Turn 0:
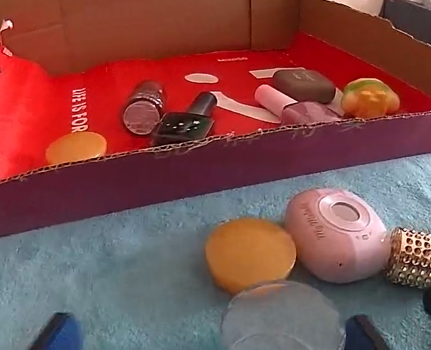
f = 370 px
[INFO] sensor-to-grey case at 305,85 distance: 0.296 meters
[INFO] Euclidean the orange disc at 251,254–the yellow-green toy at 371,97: 0.176 meters
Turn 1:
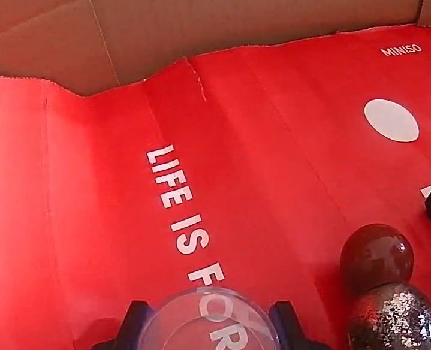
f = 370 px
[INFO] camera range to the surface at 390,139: 0.168 meters
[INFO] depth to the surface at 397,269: 0.106 meters
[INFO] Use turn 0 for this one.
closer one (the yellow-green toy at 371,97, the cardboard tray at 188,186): the cardboard tray
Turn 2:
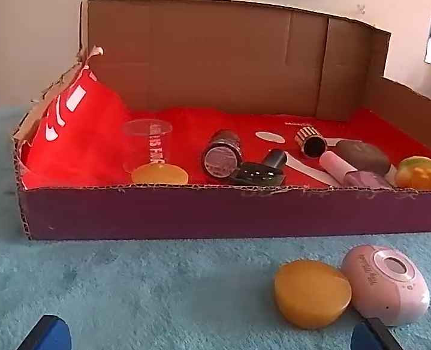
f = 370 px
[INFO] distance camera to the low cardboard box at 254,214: 0.204 meters
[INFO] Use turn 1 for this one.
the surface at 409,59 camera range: 0.209 meters
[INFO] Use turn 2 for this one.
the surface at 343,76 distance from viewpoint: 0.445 meters
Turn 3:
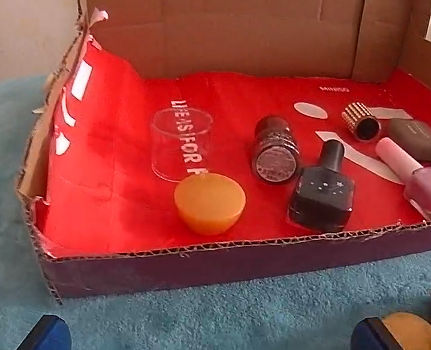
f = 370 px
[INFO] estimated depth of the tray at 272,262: 0.157 meters
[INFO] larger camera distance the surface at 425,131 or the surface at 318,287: the surface at 425,131
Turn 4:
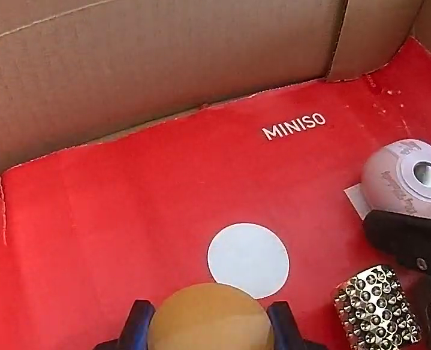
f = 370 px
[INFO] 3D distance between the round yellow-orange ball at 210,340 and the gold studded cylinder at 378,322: 0.051 meters
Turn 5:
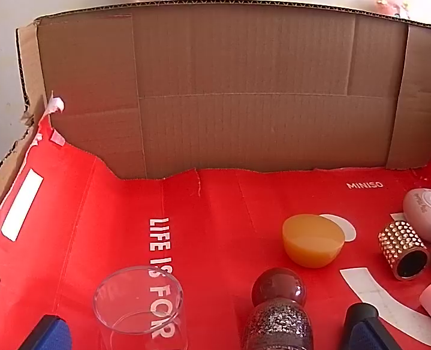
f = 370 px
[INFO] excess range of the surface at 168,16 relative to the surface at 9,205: 0.060 meters
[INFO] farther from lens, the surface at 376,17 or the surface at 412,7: the surface at 412,7
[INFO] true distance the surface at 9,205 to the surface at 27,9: 1.083 meters
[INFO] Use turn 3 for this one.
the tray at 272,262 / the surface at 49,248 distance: 0.093 meters
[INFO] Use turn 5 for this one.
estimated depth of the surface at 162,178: 0.291 meters
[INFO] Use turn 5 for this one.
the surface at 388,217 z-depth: 0.257 meters
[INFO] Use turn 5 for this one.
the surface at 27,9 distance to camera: 0.978 meters
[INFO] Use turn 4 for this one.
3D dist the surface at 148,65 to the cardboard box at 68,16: 0.040 meters
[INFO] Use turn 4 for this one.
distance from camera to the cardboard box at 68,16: 0.107 meters
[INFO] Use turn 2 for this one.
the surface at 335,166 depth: 0.297 meters
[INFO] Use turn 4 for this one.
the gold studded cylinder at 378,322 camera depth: 0.098 meters
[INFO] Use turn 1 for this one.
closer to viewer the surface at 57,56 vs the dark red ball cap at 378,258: the dark red ball cap at 378,258
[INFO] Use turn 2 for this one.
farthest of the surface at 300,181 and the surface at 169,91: the surface at 169,91
